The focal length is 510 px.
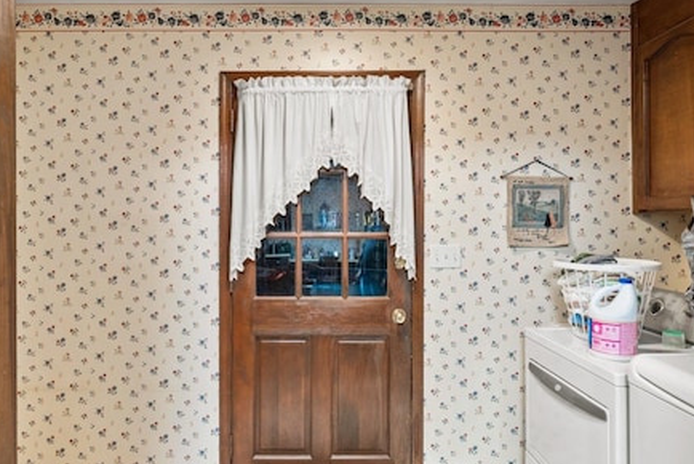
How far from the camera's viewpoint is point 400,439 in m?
2.54

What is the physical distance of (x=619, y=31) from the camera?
246 centimetres

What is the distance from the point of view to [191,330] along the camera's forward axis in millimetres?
2533

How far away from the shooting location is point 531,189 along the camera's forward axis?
249 cm

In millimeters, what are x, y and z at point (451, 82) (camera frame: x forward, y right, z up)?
(2486, 515, 731)

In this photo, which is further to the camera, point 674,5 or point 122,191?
point 122,191

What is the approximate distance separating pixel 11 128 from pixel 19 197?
2.10 meters

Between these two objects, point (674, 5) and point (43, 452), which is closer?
point (674, 5)

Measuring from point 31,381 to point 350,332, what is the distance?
5.12 ft

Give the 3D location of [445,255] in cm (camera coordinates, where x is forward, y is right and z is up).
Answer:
(250, 49, -11)

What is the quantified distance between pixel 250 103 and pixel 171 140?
42cm

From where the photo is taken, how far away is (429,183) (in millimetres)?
2498

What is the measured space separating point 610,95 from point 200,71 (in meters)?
2.01

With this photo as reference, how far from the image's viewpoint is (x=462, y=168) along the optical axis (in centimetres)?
249

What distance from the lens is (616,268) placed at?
6.62ft

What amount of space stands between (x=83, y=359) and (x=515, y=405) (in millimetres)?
2115

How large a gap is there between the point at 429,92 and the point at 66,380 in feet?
7.36

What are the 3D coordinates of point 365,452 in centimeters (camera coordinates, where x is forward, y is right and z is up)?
(255, 10, -109)

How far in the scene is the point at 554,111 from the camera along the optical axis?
2.48 m

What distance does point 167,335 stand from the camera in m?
2.54
